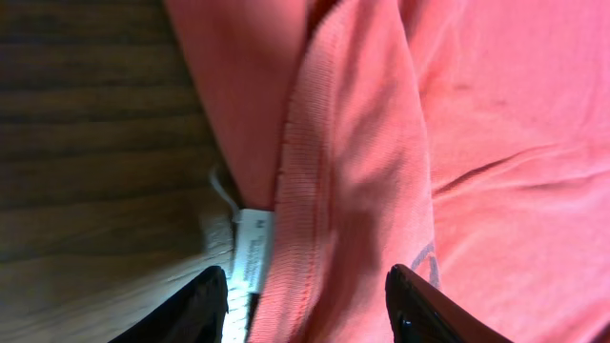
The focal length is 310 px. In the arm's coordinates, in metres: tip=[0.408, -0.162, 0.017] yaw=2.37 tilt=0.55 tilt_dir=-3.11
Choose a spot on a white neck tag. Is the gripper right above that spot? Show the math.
White neck tag: pixel (254, 229)
Going straight down, the gripper lands at: (285, 262)
Error right in the image ≈ -0.010 m
Error up in the image ≈ 0.012 m
Image right, in the arm's axes = (cos(yaw), sin(yaw)) = (cos(2.37), sin(2.37)) = (-0.717, 0.697)
Image up, in the arm's axes = (-sin(yaw), cos(yaw)) = (-0.697, -0.717)
Move = error right × image right + error up × image up = -0.010 × (-0.717, 0.697) + 0.012 × (-0.697, -0.717) = (-0.001, -0.016) m
Target = tip + move = (0.408, -0.162) + (-0.001, -0.016) = (0.407, -0.178) m
Length of the move = √((-0.001)² + (-0.016)²) = 0.016 m
Lined up (within 0.02 m)? 0.016 < 0.02, so yes
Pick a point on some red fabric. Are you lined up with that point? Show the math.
Red fabric: pixel (403, 110)
Going straight down, the gripper lands at: (285, 262)
Error right in the image ≈ 0.047 m
Error up in the image ≈ 0.057 m
Image right, in the arm's axes = (cos(yaw), sin(yaw)) = (cos(2.37), sin(2.37)) = (-0.717, 0.697)
Image up, in the arm's axes = (-sin(yaw), cos(yaw)) = (-0.697, -0.717)
Move = error right × image right + error up × image up = 0.047 × (-0.717, 0.697) + 0.057 × (-0.697, -0.717) = (-0.073, -0.008) m
Target = tip + move = (0.408, -0.162) + (-0.073, -0.008) = (0.335, -0.170) m
Length of the move = √((-0.073)² + (-0.008)²) = 0.073 m
Lined up (within 0.02 m)? 0.073 ≥ 0.02, so no
